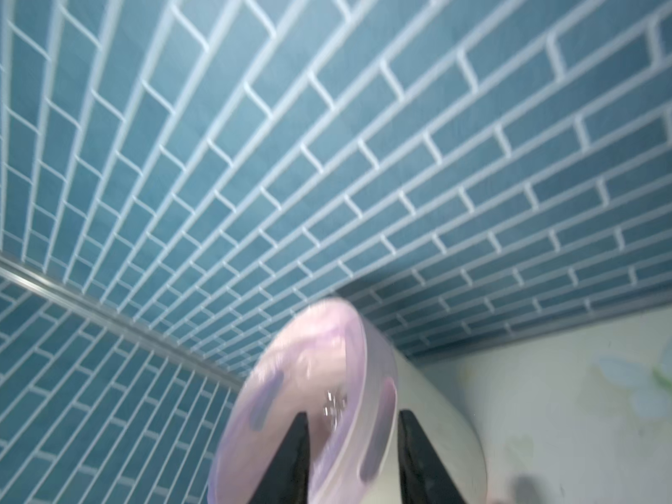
**What's the camera-distance offset of the surface at (188,473) beyond the surface at (335,384)?
(A) 432 millimeters
(B) 131 millimeters
(C) 238 millimeters**
(C) 238 millimeters

**Order the surface at (395,297) and the surface at (625,18) by distance to the camera: which is closest?
(A) the surface at (395,297)
(B) the surface at (625,18)**
(B) the surface at (625,18)

**Looking at this photo, what's the depth of the surface at (654,326)?
(A) 359 millimeters
(B) 237 millimeters**
(A) 359 millimeters

**How far do you reckon the surface at (395,297) is from the surface at (625,18)?
(A) 1041 millimeters
(B) 409 millimeters
(C) 653 millimeters**
(B) 409 millimeters

**Report the depth value at the surface at (576,205).
(A) 512 millimeters
(B) 146 millimeters
(C) 221 millimeters
(D) 337 millimeters**
(D) 337 millimeters

**Please determine how far apart the surface at (171,24) and the surface at (188,473) are.
(A) 1630 millimeters
(B) 891 millimeters
(C) 2982 millimeters**
(B) 891 millimeters

